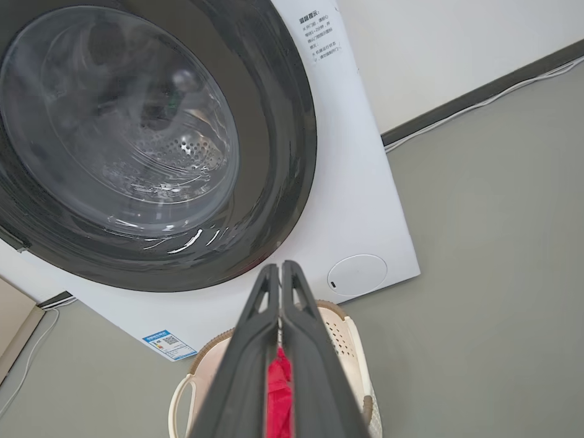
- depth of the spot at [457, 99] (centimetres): 101
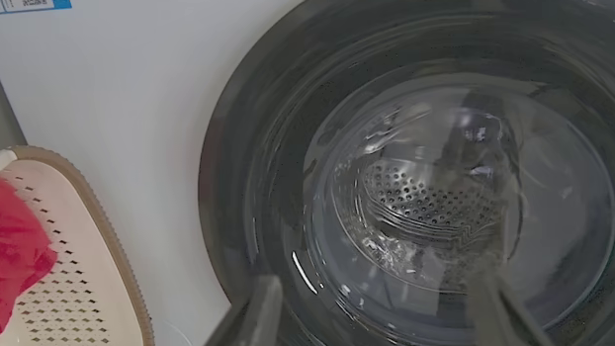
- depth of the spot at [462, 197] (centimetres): 54
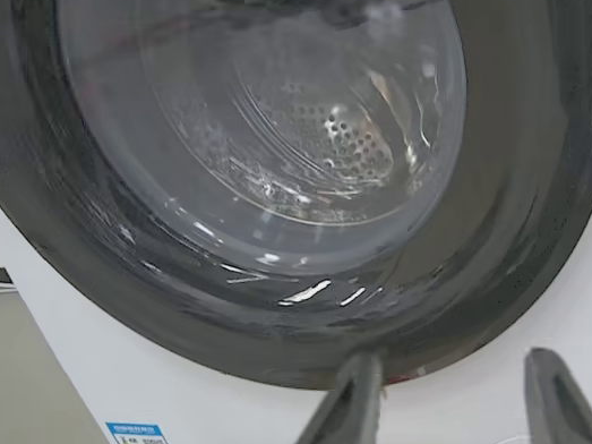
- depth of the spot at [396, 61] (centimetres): 45
